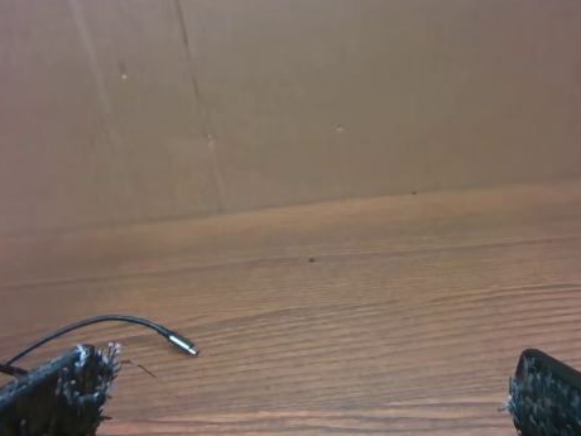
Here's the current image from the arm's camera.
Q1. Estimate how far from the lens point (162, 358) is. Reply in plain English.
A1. Point (162, 358) appears at a camera distance of 375 millimetres.

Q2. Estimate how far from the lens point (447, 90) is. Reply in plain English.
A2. Point (447, 90) appears at a camera distance of 546 millimetres.

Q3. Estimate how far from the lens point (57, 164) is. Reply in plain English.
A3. Point (57, 164) appears at a camera distance of 647 millimetres.

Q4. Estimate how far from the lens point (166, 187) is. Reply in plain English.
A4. Point (166, 187) appears at a camera distance of 648 millimetres.

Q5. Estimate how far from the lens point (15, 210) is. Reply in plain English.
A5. Point (15, 210) appears at a camera distance of 688 millimetres.

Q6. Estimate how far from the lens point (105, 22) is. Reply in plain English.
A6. Point (105, 22) appears at a camera distance of 554 millimetres.

